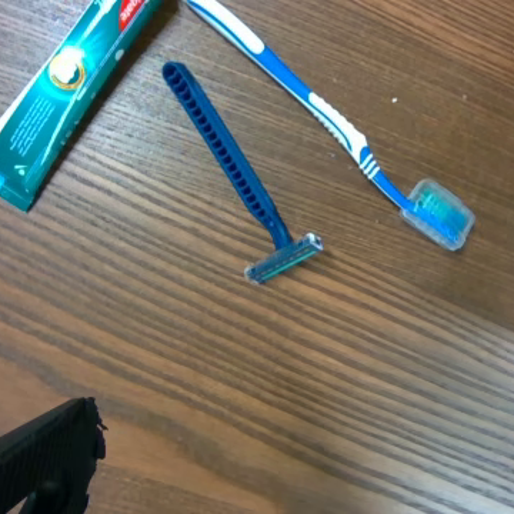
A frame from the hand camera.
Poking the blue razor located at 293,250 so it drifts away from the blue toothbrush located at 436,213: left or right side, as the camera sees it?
right
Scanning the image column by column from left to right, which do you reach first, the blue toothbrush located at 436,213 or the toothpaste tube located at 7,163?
the toothpaste tube
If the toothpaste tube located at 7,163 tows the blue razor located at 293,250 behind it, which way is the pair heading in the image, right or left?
left
